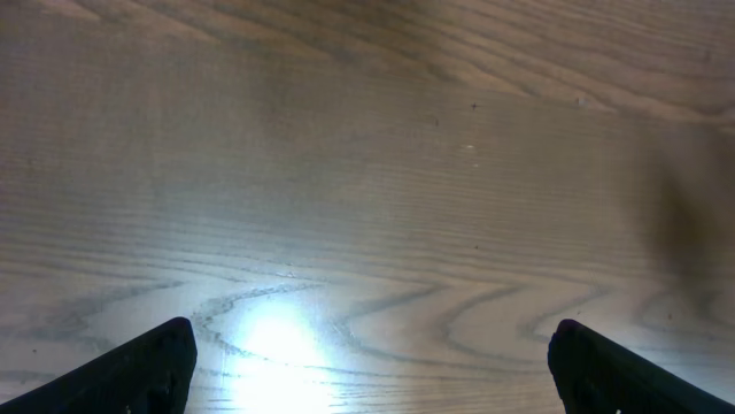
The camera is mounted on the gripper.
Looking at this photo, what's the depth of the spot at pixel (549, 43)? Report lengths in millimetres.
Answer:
341 mm
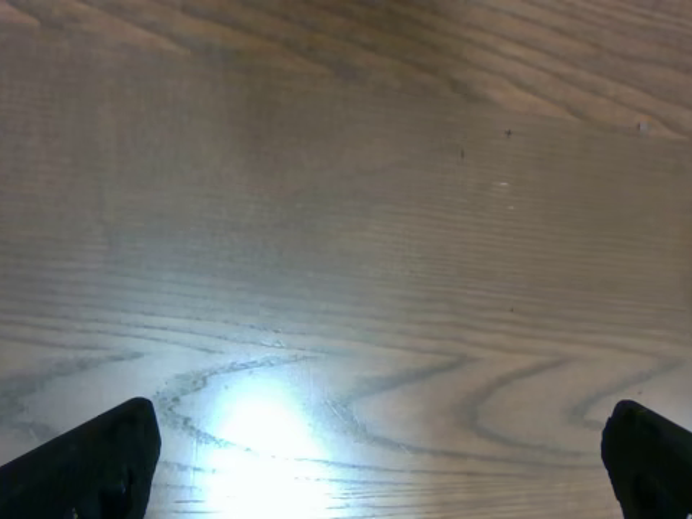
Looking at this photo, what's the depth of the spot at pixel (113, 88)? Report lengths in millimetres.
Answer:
275 mm
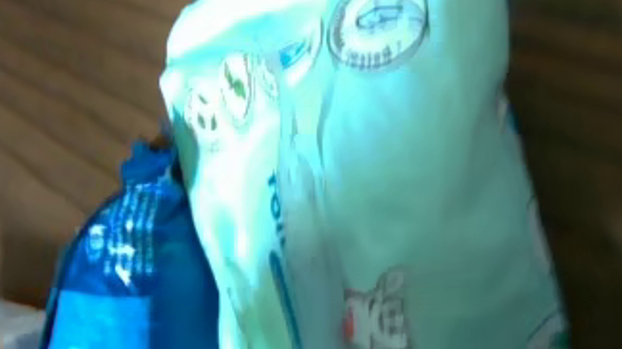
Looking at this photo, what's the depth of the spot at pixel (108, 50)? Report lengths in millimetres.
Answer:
176 mm
